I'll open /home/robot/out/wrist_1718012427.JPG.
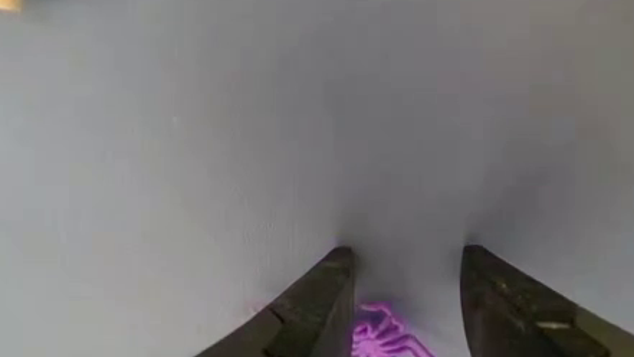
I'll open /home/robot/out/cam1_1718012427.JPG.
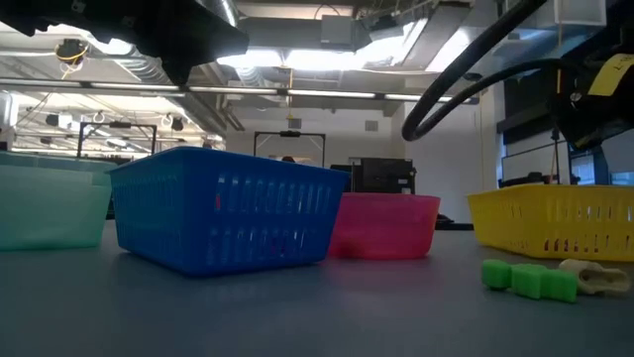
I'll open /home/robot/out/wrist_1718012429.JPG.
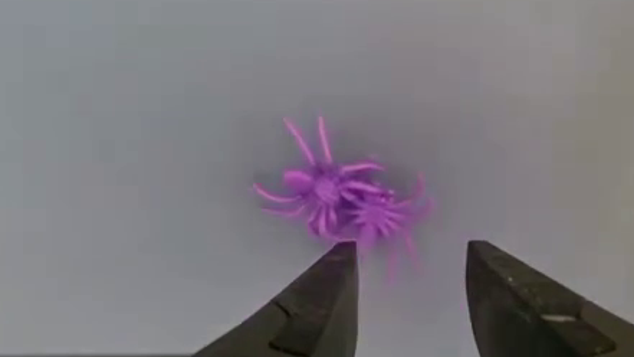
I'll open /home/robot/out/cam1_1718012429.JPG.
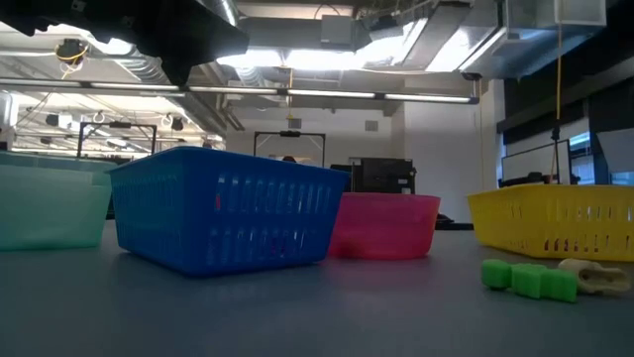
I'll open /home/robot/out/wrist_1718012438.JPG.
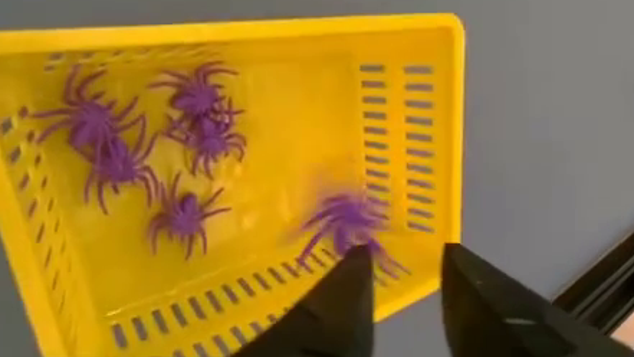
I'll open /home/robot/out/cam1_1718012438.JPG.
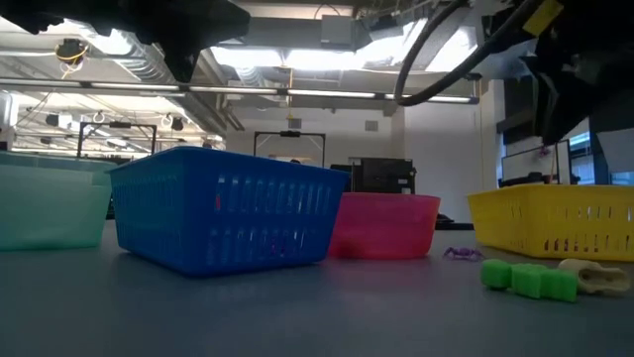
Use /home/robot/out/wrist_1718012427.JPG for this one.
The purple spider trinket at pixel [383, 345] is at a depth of 10.7 centimetres.
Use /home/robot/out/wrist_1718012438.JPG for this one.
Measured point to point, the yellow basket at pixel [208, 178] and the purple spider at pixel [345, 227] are 7.2 centimetres apart.
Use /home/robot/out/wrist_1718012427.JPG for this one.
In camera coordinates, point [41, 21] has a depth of 9.1 centimetres.
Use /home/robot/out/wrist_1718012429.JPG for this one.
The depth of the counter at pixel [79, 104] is 11.5 centimetres.
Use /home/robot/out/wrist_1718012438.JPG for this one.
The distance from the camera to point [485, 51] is 26.6 centimetres.
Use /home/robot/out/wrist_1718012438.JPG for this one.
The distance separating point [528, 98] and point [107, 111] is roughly 25.0 centimetres.
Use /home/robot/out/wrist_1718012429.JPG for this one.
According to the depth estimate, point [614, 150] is 12.2 centimetres from the camera.
